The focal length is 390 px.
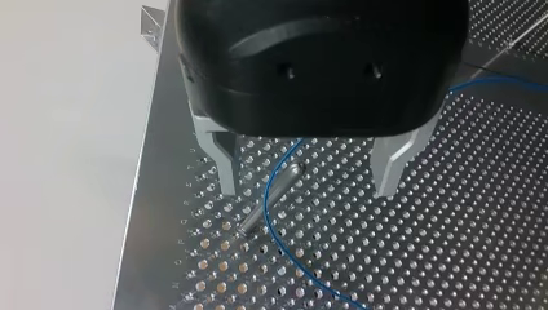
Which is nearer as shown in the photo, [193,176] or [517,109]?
[193,176]

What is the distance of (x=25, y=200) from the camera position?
354mm

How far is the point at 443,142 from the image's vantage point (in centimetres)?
55.5

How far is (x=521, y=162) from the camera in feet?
1.936

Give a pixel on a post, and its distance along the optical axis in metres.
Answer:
(278, 187), 0.301 metres

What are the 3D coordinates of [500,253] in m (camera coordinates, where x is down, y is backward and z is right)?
(0.111, -0.504, 0.284)

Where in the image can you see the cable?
[270, 226]

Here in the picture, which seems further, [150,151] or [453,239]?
[453,239]

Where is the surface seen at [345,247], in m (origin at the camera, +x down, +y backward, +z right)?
(0.089, -0.436, 0.075)

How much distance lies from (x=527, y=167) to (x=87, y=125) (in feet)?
1.968

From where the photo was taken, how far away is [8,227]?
34.1cm

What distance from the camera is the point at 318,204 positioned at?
448 mm

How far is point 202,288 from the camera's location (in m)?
0.370

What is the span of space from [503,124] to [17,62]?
654 millimetres

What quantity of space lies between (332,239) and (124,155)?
0.785 feet

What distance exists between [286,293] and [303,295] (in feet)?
0.061

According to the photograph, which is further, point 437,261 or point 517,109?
point 517,109

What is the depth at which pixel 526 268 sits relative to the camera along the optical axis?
0.510m

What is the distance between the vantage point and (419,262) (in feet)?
1.503
